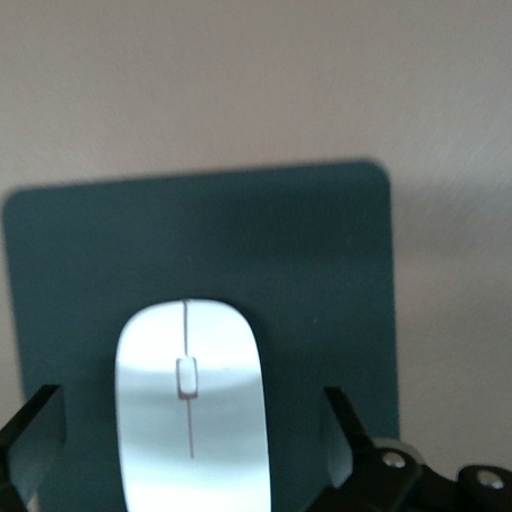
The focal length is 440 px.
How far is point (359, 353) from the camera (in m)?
0.186
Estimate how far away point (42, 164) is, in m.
0.183
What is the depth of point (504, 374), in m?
0.186
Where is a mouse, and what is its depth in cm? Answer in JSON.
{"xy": [192, 436], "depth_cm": 16.4}
